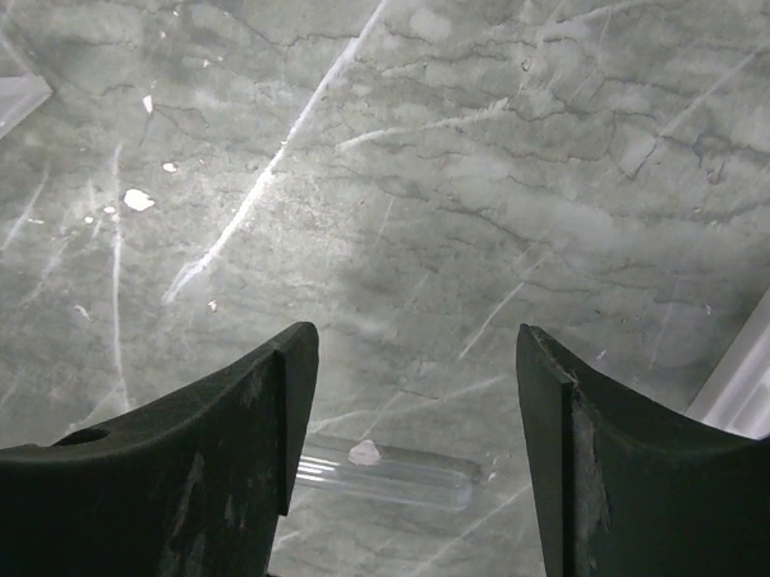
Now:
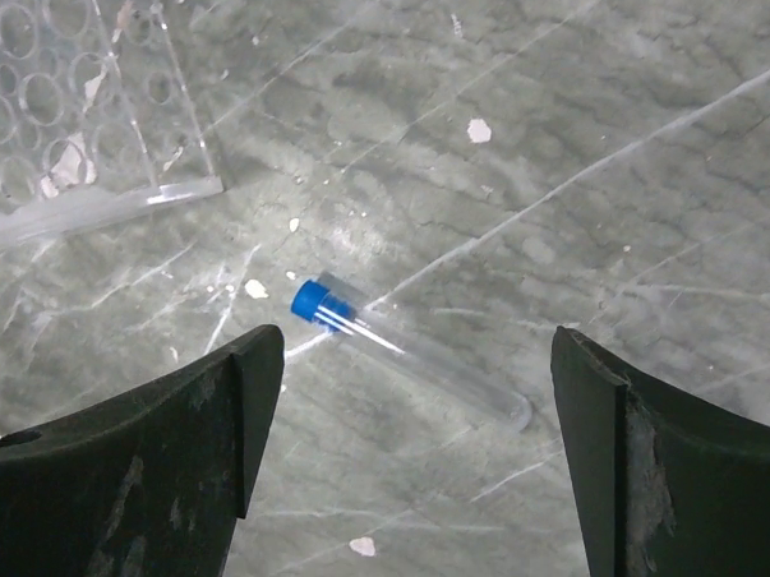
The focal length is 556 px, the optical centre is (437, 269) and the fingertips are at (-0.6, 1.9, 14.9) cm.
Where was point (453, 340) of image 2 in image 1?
[375, 174]
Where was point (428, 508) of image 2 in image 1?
[417, 384]
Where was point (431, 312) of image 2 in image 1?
[337, 150]
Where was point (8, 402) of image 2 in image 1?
out of view
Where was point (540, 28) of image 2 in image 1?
out of view
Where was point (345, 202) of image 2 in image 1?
[193, 51]
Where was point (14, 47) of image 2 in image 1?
out of view
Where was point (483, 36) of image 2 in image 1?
out of view
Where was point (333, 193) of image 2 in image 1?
[176, 46]
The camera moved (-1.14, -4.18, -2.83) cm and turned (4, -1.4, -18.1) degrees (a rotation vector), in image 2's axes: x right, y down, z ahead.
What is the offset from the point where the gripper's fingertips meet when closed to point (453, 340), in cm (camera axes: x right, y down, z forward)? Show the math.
In image 1: (375, 174)
Lens distortion: small
Corrected for the turn = (375, 174) rotated by (-4, 1.4, 18.1) degrees = (415, 201)
Shift in y = 201 − 340 = -139 px
Pixels from centre = 201 − 269 = -68 px
Depth = (focal length × move down − pixels from centre × move ahead) / shift = (556 × (-4.18) − (-68) × (-2.83)) / (-139) = (-2324.08 − 192.44) / (-139) = -2516.52 / (-139) = 18.1 cm
Right of the camera = (x − centre x) × depth / focal length = (453 − 437) × 18.1 / 556 = 0.5 cm
Down from the camera = (y − centre y) × depth / focal length = (340 − 269) × 18.1 / 556 = 2.3 cm
From the fingertips = (right, down, depth) − fingertips = (0.5, 2.3, 18.1) − (-0.6, 1.9, 14.9) = (1.1, 0.4, 3.2) cm
Between the fingers? no
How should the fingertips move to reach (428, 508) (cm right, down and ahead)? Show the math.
In image 1: (417, 384)
Lens distortion: small
Corrected for the turn = (417, 384) rotated by (-4, 1.4, 18.1) degrees = (389, 414)
Shift in y = 414 − 508 = -94 px
Pixels from centre = 414 − 269 = 145 px
Depth = (focal length × move down − pixels from centre × move ahead) / shift = (556 × (-4.18) − 145 × (-2.83)) / (-94) = (-2324.08 − (-410.35)) / (-94) = -1913.73 / (-94) = 20.4 cm
Right of the camera = (x − centre x) × depth / focal length = (428 − 437) × 20.4 / 556 = -0.3 cm
Down from the camera = (y − centre y) × depth / focal length = (508 − 269) × 20.4 / 556 = 8.8 cm
From the fingertips = (right, down, depth) − fingertips = (-0.3, 8.8, 20.4) − (-0.6, 1.9, 14.9) = (0.3, 6.9, 5.5) cm
Between the fingers? no
